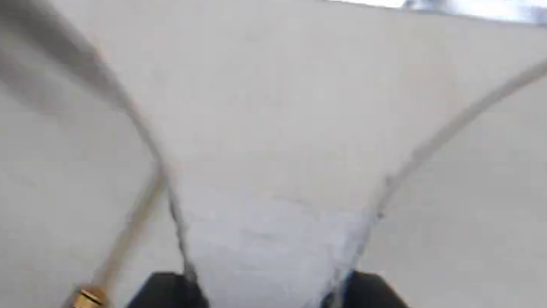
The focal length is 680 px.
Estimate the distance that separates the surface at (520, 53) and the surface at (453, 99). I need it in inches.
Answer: 0.4
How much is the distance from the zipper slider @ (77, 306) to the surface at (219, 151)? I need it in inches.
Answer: Not in frame
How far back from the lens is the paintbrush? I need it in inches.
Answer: 3.8
